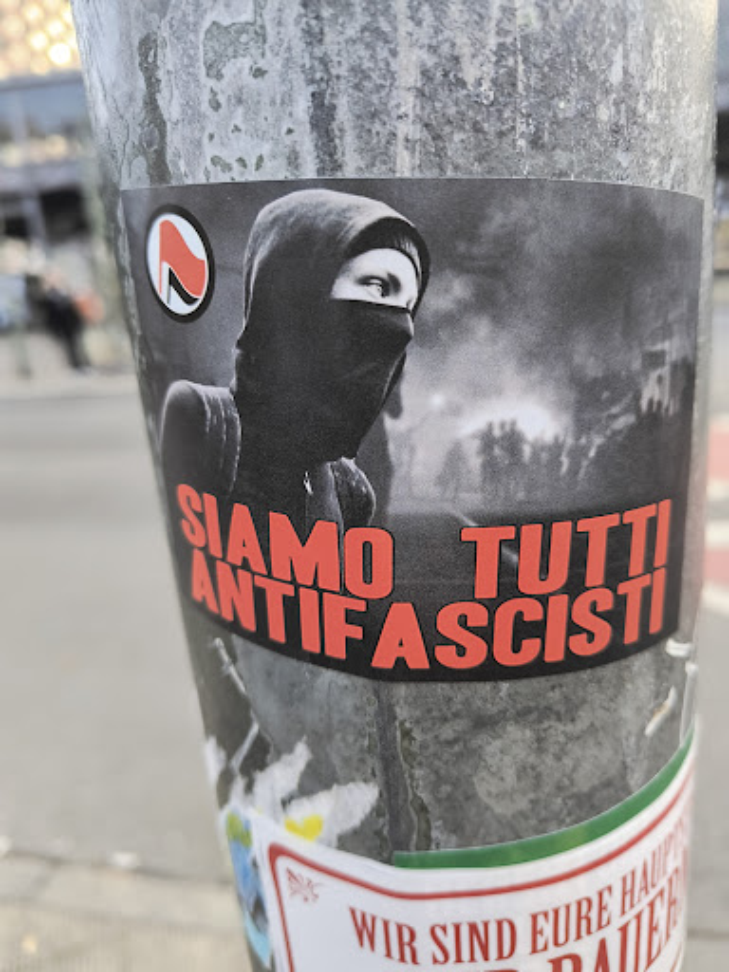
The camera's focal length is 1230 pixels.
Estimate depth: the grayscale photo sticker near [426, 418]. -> Roughly 185 millimetres
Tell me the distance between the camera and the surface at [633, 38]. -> Roughly 182 millimetres
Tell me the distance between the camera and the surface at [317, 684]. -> Roughly 209 millimetres
